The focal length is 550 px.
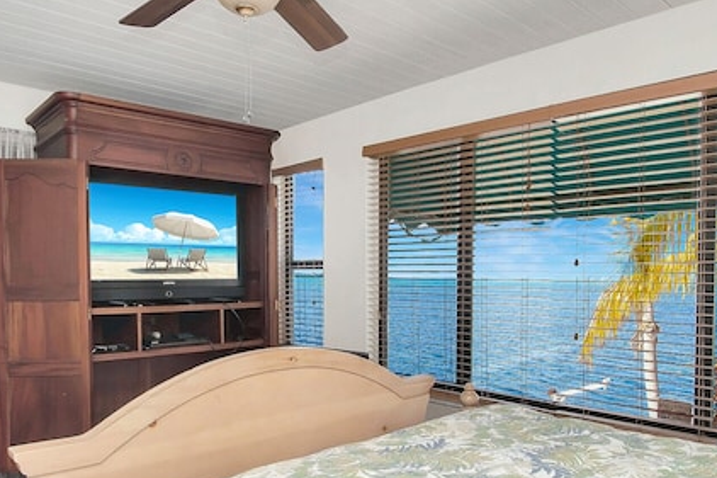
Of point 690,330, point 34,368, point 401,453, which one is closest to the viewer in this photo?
point 401,453

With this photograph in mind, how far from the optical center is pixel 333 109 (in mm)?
3624

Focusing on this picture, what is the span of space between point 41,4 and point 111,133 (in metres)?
0.93

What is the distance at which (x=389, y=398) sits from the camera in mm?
2115

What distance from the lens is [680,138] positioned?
87.6 inches

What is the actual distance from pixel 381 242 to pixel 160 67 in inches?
61.3

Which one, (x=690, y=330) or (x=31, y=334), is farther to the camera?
(x=31, y=334)

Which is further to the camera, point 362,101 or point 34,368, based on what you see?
point 362,101

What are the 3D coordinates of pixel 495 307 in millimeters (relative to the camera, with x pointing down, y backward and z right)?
(354, -2810, 708)

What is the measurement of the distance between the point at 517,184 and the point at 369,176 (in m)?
1.02

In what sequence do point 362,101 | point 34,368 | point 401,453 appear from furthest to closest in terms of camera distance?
1. point 362,101
2. point 34,368
3. point 401,453

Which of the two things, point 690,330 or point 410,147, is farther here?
point 410,147

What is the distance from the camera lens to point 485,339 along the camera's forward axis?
9.34ft

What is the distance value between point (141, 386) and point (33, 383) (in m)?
0.74

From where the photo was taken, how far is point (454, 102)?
2.99 m

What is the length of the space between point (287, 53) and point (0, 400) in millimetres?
2305

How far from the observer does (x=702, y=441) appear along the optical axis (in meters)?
2.08

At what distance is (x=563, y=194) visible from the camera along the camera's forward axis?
8.39 feet

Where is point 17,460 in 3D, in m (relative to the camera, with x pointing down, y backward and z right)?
(0.52, -1.26, -0.80)

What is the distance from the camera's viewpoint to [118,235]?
328 centimetres

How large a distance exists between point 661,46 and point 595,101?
12.2 inches

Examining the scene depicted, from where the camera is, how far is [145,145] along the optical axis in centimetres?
320

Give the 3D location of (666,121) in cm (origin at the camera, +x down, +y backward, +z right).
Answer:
(-48, -226, 126)
